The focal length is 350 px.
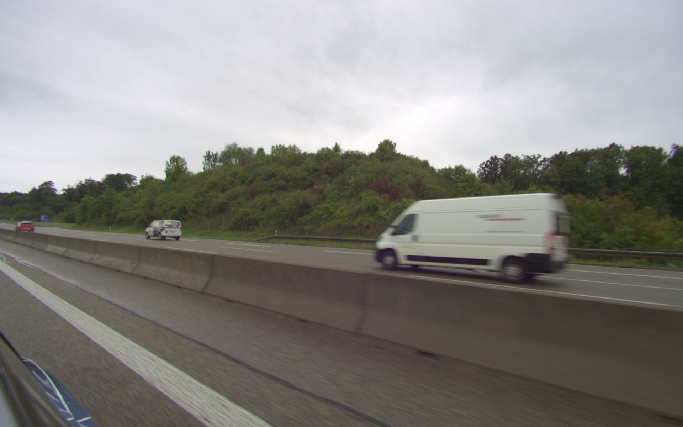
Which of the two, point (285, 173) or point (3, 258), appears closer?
point (3, 258)

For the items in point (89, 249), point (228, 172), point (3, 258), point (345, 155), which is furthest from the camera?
point (228, 172)

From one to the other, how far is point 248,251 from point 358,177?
21642 millimetres

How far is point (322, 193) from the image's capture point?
4363 cm

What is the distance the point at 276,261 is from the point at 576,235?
10.2 metres

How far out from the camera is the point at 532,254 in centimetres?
945

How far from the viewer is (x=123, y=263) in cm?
1045

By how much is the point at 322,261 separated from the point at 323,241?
1511 cm

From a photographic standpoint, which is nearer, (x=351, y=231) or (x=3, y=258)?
(x=3, y=258)

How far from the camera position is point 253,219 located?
1747 inches

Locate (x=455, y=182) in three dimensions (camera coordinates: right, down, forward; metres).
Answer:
(13.66, -3.29, 40.47)

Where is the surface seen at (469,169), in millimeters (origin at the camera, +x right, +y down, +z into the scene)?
(16009, -5016, 42628)

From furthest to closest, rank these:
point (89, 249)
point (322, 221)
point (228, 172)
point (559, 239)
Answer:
point (228, 172) → point (322, 221) → point (89, 249) → point (559, 239)

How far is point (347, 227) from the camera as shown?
113 feet

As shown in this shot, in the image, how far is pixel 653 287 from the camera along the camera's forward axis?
7.74m

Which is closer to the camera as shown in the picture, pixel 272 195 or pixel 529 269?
pixel 529 269

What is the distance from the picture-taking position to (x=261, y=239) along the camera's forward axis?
116 ft

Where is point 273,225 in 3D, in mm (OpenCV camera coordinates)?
(-7452, 1464, 42297)

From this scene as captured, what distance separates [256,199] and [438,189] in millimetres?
23863

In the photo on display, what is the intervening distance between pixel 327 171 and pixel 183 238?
23153 mm

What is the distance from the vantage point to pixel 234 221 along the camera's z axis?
1818 inches

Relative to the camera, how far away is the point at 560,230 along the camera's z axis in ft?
29.7

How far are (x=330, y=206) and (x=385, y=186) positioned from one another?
6379 millimetres
